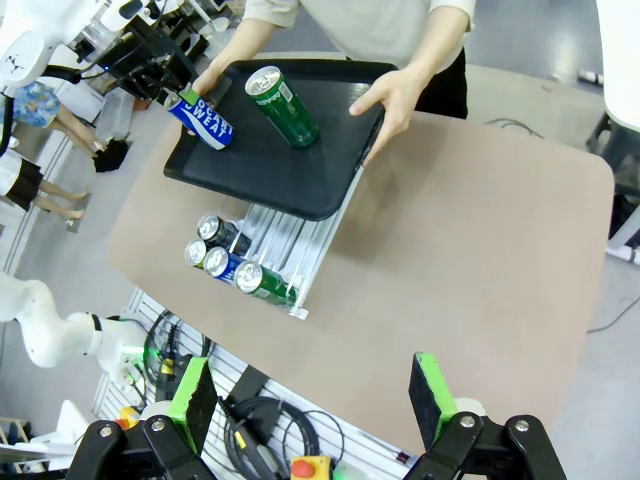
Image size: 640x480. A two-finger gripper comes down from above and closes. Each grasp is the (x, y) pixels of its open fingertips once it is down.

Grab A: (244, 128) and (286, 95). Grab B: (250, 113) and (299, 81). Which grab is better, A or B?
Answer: B

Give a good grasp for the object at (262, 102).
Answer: [[253, 111], [295, 79]]

